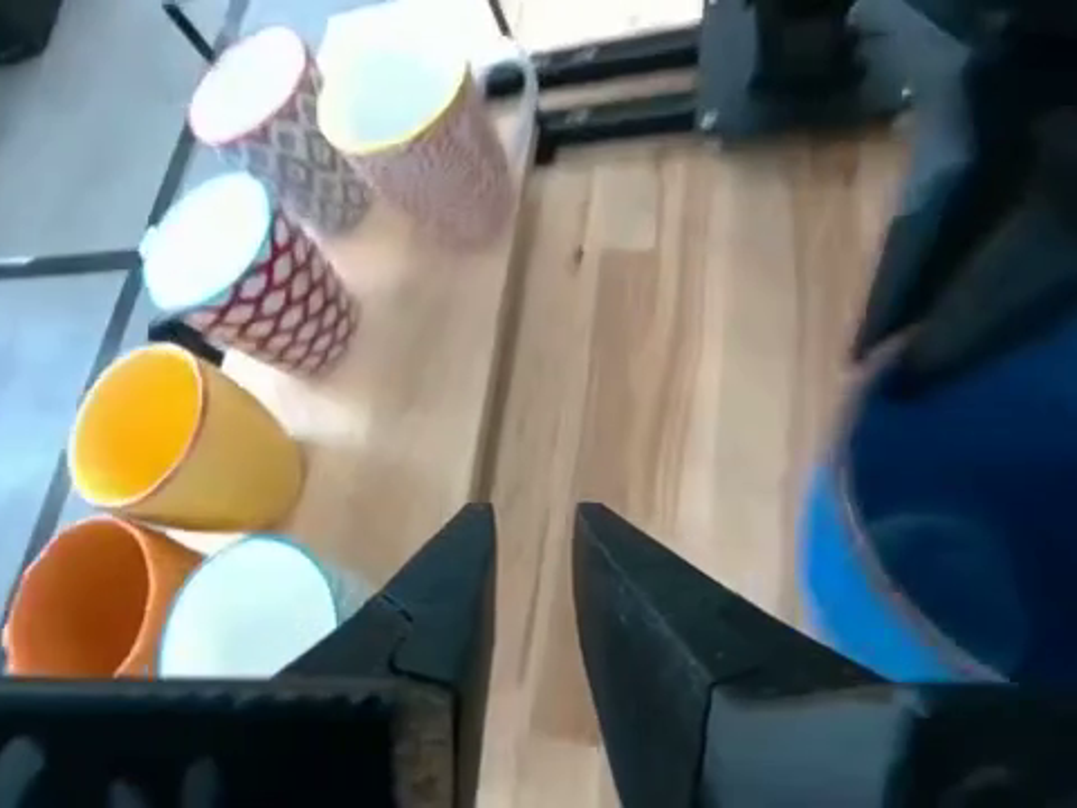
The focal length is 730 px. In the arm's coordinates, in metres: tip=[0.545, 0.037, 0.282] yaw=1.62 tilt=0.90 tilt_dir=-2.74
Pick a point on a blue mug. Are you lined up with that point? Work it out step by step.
Blue mug: pixel (997, 517)
Where the gripper would land if lowered straight down: (737, 704)
Gap right in the image ≈ 0.084 m
Gap up in the image ≈ 0.027 m
Image right, in the arm's axes = (cos(yaw), sin(yaw)) = (cos(1.62), sin(1.62)) = (-0.049, 0.999)
Image up, in the arm's axes = (-sin(yaw), cos(yaw)) = (-0.999, -0.049)
Move = gap right × image right + gap up × image up = 0.084 × (-0.049, 0.999) + 0.027 × (-0.999, -0.049) = (-0.031, 0.083) m
New position = tip + move = (0.545, 0.037) + (-0.031, 0.083) = (0.514, 0.120) m
Length of the move = √((-0.031)² + 0.083²) = 0.089 m
Lined up (within 0.02 m)? 0.089 ≥ 0.02, so no
